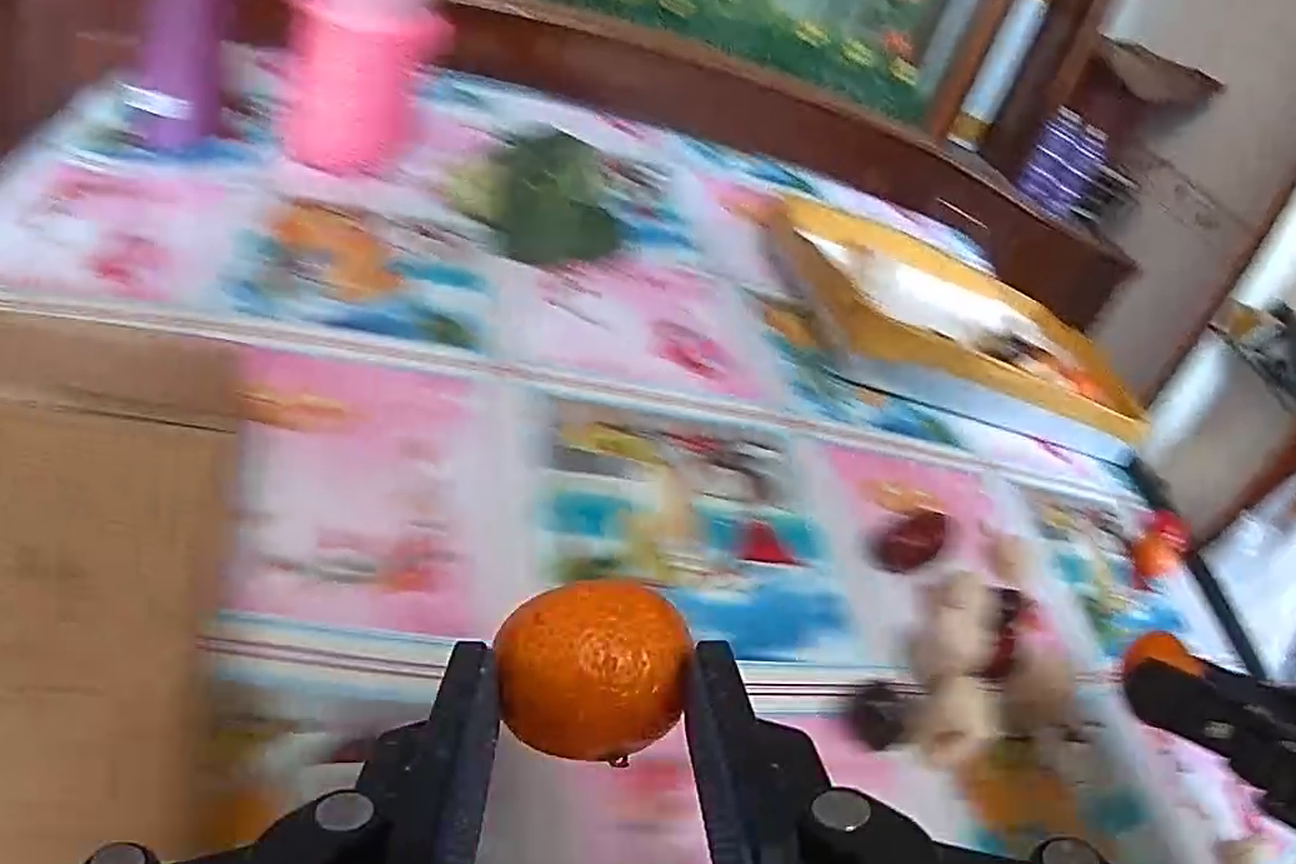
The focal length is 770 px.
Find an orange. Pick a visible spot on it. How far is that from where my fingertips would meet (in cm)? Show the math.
Where the fingertips would meet: pixel (590, 661), depth ~ 13.1 cm
Orange: pixel (593, 660), depth ~ 11.5 cm
Forward = object depth - fingertip depth = 11.5 - 13.1 = -1.6 cm
Right of the fingertips ~ 0.0 cm
Down from the fingertips ~ -0.4 cm
Straight-line distance = sqrt(forward**2 + right**2 + down**2) = sqrt((-1.6)**2 + 0.0**2 + (-0.4)**2) = 1.6 cm
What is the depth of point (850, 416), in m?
0.409
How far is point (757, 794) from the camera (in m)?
0.079
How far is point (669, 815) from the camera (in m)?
0.210
